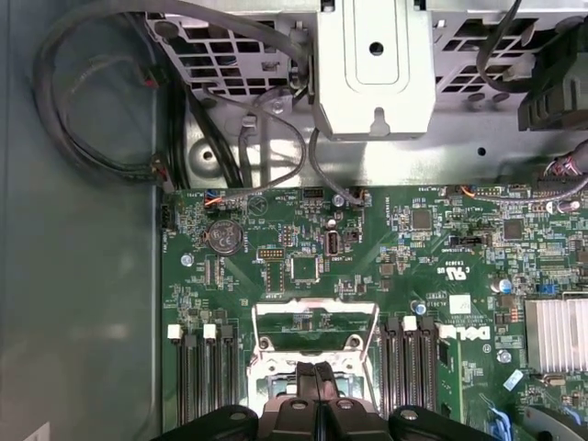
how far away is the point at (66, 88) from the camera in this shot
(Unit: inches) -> About 4.9 in from the camera.
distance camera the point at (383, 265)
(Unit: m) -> 0.224 m.
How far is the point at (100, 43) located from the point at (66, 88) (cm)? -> 4.6 cm or so.
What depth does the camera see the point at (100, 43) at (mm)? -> 156 mm or so.
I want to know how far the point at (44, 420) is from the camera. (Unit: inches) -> It's 4.8 in away.
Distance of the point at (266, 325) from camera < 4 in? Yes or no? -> No
